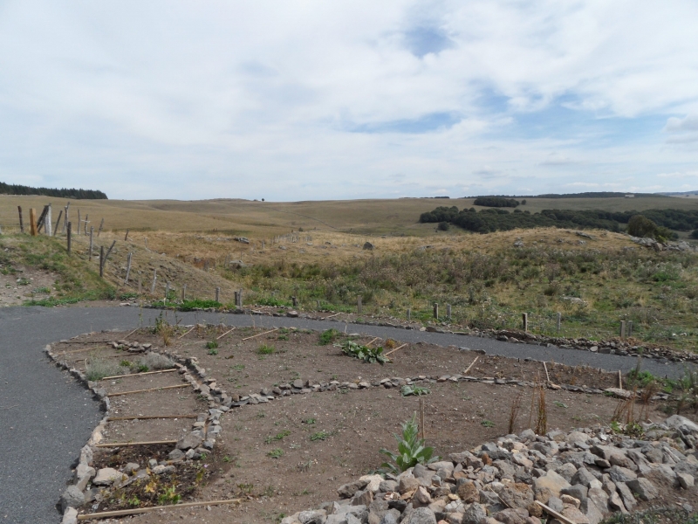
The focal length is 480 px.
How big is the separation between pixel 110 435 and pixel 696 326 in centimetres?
1660

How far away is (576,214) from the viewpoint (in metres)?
78.1

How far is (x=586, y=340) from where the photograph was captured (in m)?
12.9

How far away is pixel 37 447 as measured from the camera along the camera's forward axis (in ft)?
19.4

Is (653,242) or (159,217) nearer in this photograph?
(653,242)

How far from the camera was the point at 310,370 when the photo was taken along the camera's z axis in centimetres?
923

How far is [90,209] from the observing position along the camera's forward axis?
2815 inches

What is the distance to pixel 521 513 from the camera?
3627 millimetres

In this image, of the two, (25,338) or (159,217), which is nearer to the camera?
(25,338)

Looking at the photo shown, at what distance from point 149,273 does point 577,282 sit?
20.4 metres

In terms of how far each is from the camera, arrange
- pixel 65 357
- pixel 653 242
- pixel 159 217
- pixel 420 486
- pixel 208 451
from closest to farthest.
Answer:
1. pixel 420 486
2. pixel 208 451
3. pixel 65 357
4. pixel 653 242
5. pixel 159 217

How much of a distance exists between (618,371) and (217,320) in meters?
10.6

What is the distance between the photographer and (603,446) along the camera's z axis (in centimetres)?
484

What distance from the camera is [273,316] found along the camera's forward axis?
50.5ft

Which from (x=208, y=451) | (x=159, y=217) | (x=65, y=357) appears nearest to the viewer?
(x=208, y=451)

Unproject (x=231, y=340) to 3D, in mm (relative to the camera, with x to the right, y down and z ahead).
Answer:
(-2878, 1915, 11734)

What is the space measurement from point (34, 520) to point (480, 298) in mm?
17792

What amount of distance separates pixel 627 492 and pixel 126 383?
7786mm

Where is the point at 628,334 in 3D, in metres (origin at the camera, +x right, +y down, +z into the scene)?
(8.01, 2.09, 13.71)

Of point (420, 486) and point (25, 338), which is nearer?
point (420, 486)

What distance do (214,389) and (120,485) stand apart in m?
3.02

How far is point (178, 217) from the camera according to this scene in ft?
237

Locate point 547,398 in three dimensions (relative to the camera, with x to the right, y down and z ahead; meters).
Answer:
(3.31, 2.28, 7.98)
